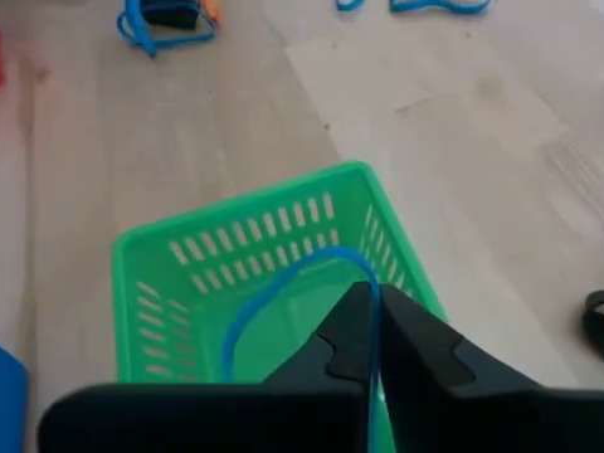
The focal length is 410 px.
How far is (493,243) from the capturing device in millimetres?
209

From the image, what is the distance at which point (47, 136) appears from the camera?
0.984ft

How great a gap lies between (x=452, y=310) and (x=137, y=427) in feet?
0.597

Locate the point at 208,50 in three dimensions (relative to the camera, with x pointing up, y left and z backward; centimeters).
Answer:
(13.8, 7.3, -32.9)

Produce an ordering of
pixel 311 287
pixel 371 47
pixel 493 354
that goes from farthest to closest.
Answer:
pixel 371 47 > pixel 311 287 > pixel 493 354

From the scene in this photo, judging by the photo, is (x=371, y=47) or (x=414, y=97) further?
(x=371, y=47)

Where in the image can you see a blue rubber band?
(271, 293)

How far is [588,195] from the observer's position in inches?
8.47

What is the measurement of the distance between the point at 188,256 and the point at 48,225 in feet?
0.401

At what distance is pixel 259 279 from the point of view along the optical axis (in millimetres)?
212

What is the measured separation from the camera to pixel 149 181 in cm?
26.5

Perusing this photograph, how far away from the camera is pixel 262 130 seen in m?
0.275

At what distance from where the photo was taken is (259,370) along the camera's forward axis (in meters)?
0.193

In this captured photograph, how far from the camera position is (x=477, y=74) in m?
0.276

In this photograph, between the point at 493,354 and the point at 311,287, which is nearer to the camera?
the point at 493,354

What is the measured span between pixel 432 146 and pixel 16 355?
253 mm

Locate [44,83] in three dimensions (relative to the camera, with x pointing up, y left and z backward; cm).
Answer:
(11.0, 19.7, -33.3)

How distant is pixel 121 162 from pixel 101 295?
0.093 meters
